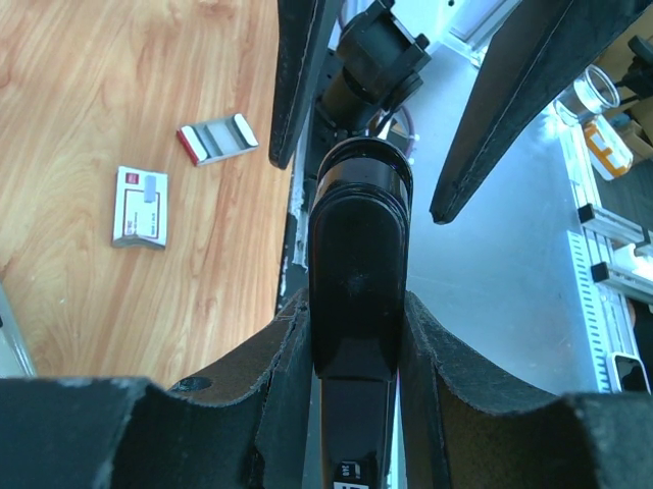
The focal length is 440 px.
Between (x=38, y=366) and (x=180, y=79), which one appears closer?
(x=38, y=366)

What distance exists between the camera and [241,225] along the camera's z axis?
42.2 centimetres

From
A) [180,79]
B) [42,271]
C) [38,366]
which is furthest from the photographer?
[180,79]

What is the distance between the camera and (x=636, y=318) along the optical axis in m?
0.726

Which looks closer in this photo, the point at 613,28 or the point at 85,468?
the point at 85,468

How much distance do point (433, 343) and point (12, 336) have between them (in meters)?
0.313

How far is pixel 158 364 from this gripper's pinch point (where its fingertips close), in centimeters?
24.9

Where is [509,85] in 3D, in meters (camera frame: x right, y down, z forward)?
(0.049, -0.042, 0.113)

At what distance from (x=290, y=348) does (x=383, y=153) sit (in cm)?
6.1

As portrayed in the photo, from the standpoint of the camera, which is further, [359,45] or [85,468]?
[359,45]

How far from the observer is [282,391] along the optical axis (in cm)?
7.6

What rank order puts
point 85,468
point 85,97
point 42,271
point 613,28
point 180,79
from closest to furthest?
1. point 85,468
2. point 613,28
3. point 42,271
4. point 85,97
5. point 180,79

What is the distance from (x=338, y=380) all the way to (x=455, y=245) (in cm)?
44.5

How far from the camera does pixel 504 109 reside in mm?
114

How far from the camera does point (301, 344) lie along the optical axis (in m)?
0.102

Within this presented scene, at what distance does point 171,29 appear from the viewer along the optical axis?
0.472m

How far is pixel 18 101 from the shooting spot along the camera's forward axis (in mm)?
373

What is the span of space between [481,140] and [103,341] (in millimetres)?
312

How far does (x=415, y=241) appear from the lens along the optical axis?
516mm

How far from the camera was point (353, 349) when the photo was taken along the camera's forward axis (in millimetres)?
128

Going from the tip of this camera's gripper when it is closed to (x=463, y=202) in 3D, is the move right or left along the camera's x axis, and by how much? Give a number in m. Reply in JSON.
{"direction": "right", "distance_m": 0.032}

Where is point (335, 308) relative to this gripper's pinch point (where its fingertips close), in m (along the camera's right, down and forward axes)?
(-0.008, -0.001, -0.026)

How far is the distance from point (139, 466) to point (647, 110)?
150.33 inches

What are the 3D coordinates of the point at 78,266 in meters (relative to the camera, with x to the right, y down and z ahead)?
(-0.186, 0.017, 0.345)

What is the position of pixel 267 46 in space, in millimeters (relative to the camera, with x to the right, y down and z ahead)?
(-69, -235, 529)

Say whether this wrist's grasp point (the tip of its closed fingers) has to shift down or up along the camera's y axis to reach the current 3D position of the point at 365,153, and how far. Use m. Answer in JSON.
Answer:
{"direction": "up", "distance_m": 0.044}
